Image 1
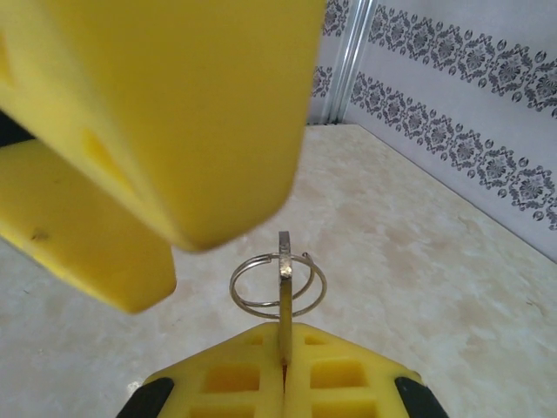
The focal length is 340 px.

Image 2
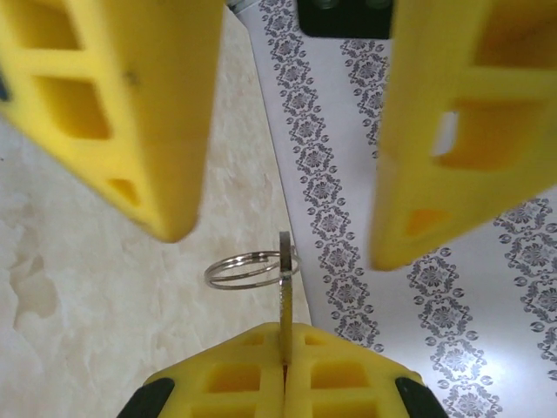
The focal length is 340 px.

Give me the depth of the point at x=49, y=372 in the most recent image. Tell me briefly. The camera is 0.209 m from the point at x=49, y=372 in the most recent image.
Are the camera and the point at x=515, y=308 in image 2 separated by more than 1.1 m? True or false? false
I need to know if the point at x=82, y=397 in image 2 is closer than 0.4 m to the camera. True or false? true
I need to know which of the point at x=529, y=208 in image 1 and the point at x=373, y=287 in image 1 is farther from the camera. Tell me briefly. The point at x=529, y=208 in image 1 is more distant.
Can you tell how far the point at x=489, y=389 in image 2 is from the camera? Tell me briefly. About 0.459 m.
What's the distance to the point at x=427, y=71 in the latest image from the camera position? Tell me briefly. 0.037 m, roughly.
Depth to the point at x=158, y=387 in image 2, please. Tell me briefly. Its depth is about 0.061 m.
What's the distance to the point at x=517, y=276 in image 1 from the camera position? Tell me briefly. Close to 0.443 m.
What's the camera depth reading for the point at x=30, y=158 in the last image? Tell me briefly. Somewhere near 0.237 m.
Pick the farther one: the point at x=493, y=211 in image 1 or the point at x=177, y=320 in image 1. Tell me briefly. The point at x=493, y=211 in image 1 is more distant.
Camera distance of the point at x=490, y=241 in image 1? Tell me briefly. The camera is 0.497 m from the point at x=490, y=241 in image 1.
